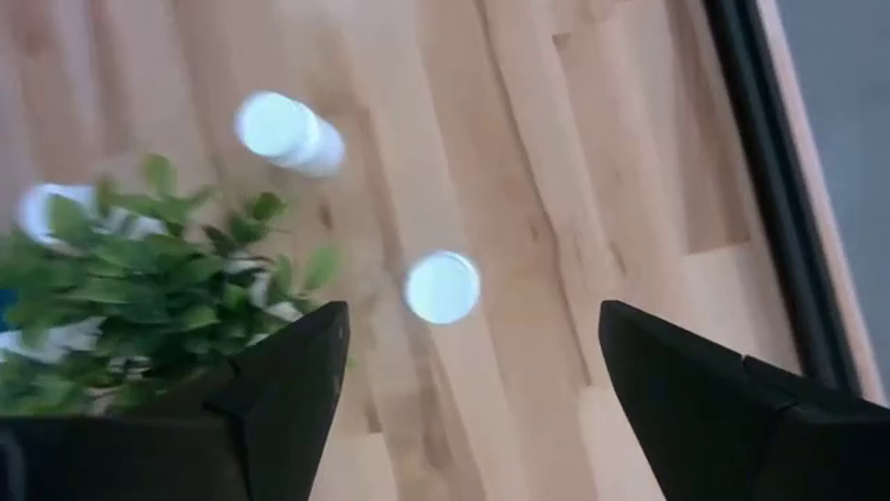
1. The gripper needs to line up with the bottle located at (282, 131); what side-to-side move does that take (centimeters)? Leave out the unit. Use signs: + is right.
-9.8
2. Estimate how far from the lens the plant is. I need it in centimeters. Leave out the unit.
20.7
3. After going 22 cm forward, am I still short of the white cap located at (442, 284)? Answer yes or no.
No.
